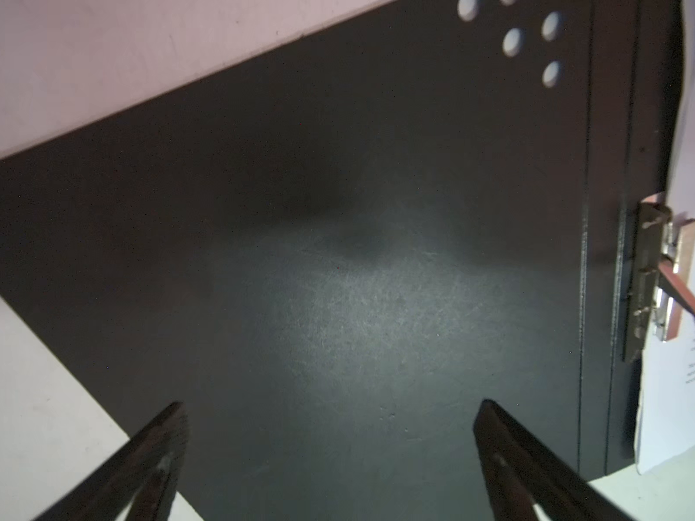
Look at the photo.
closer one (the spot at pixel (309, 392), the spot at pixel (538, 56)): The spot at pixel (538, 56).
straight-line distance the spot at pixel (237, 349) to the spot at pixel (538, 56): 17 cm.
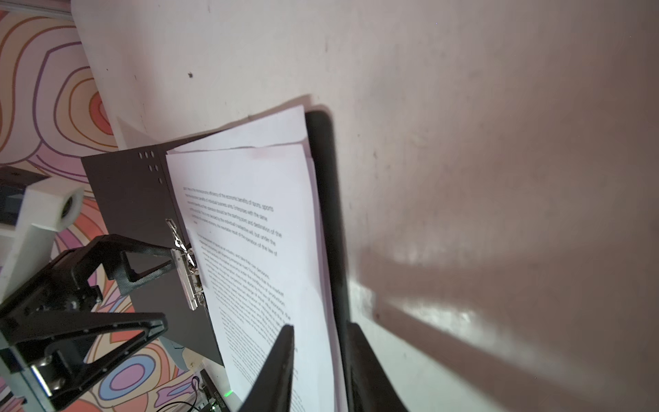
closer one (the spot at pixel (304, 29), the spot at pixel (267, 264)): The spot at pixel (304, 29).
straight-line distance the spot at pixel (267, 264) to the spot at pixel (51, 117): 65 cm.
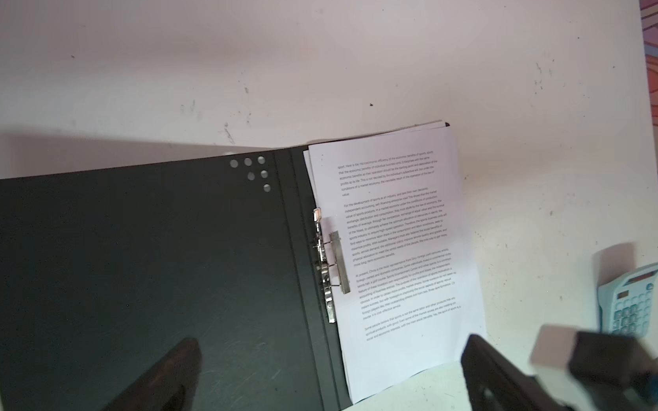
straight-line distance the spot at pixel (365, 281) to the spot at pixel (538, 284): 31 cm.
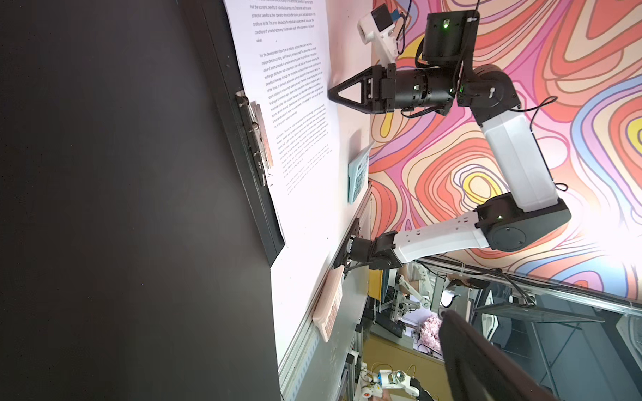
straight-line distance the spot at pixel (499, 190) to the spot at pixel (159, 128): 89 cm.
